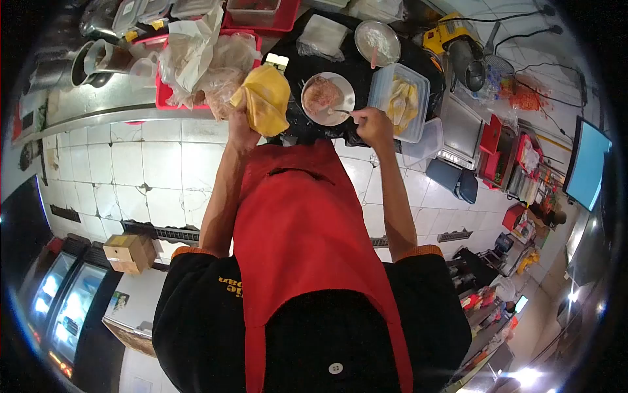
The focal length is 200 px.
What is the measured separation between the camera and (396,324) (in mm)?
189

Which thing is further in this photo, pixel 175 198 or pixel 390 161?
pixel 175 198

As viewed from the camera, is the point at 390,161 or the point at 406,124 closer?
the point at 390,161

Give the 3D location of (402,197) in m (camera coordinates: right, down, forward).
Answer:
(0.217, -0.001, 0.438)

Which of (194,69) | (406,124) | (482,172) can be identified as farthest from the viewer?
(482,172)

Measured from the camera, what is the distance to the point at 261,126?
0.384m

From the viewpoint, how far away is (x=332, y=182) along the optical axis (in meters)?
0.472

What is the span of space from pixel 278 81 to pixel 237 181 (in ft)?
0.762

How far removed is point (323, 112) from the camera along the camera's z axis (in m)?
0.619

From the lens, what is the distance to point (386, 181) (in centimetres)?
44.0

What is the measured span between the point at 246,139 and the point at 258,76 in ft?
0.448

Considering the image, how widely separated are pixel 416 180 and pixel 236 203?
6.626 ft

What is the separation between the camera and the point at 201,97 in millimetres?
439

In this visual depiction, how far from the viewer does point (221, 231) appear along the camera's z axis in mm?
404

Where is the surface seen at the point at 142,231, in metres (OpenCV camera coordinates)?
(-1.595, 0.326, 1.414)

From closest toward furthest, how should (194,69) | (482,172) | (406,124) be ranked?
1. (194,69)
2. (406,124)
3. (482,172)

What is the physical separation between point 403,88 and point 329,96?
0.235 meters

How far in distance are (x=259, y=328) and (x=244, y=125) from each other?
353 mm

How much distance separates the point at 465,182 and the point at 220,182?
1.925 metres

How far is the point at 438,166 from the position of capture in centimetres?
193.3

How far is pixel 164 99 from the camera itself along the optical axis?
41.8 centimetres

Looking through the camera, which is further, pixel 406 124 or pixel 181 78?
pixel 406 124

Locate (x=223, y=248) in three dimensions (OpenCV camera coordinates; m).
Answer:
(-0.191, 0.111, 0.408)
